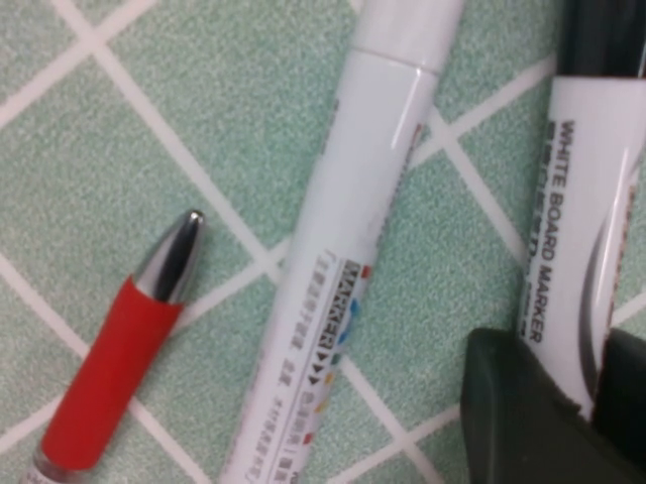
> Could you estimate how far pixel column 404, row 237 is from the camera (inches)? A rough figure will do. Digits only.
4
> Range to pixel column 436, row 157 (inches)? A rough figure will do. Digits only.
4
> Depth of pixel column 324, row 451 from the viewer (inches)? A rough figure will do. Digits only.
5
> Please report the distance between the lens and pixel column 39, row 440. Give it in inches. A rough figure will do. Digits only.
5
